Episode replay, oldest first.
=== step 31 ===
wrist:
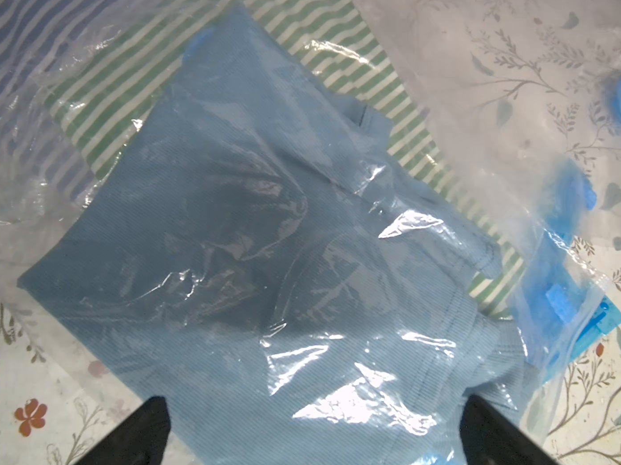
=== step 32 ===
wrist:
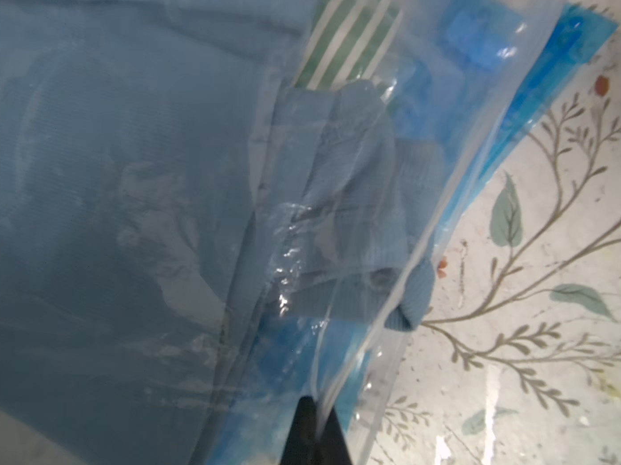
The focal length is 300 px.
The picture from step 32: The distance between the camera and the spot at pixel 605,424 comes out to 12.1 centimeters.
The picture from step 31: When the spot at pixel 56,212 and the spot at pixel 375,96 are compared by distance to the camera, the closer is the spot at pixel 56,212.
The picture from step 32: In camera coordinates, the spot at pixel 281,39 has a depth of 12.7 centimeters.
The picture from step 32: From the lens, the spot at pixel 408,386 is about 13.1 centimeters away.
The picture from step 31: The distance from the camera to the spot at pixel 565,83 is 27.6 centimeters.
